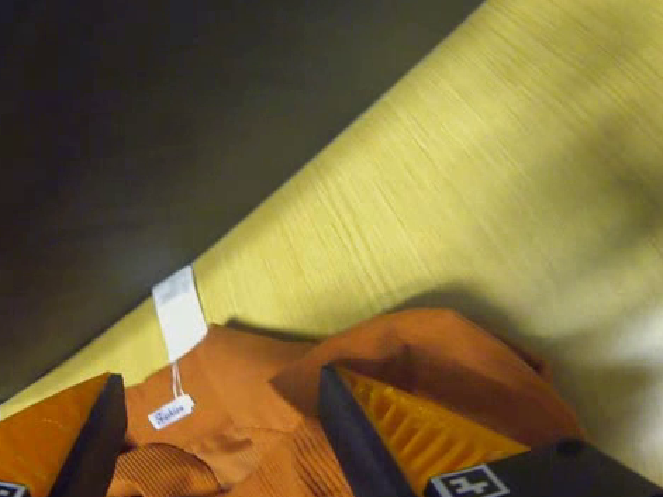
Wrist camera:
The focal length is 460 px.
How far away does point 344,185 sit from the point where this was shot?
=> 27.9 cm.
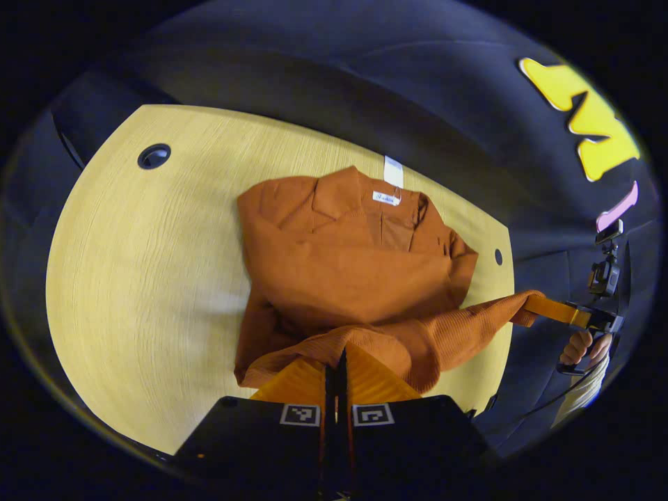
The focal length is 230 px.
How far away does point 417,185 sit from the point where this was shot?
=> 44.1 cm.
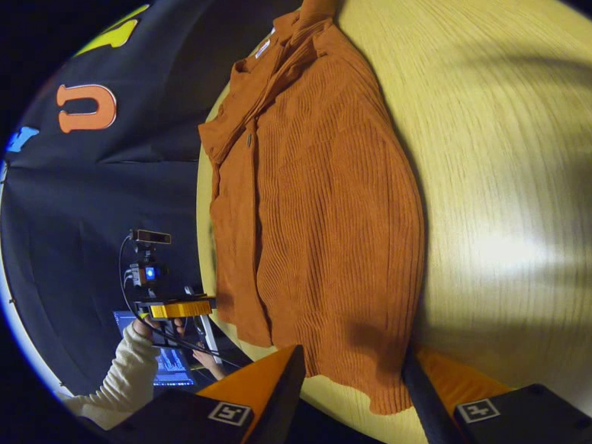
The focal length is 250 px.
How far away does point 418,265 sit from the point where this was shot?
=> 11.5 cm.
